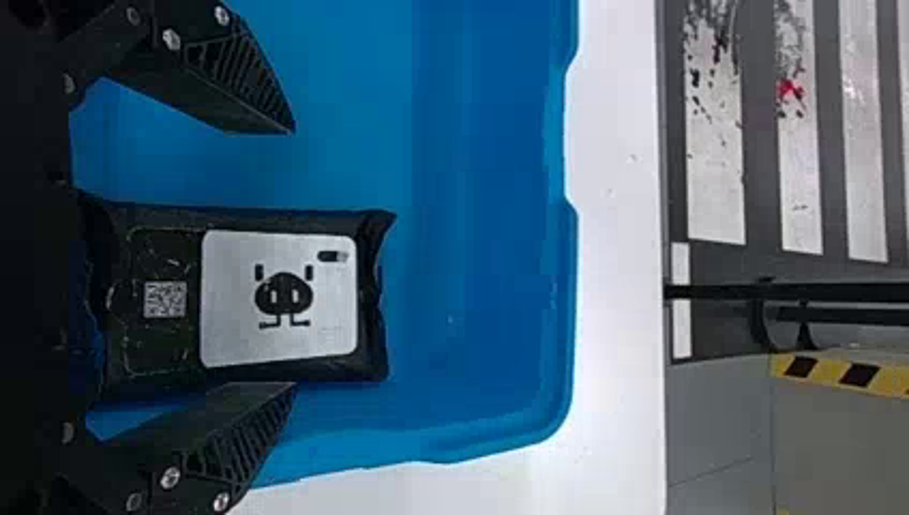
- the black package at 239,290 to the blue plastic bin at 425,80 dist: 16.6 centimeters
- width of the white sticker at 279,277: 6.6 centimeters
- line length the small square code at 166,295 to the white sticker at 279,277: 4.4 centimeters
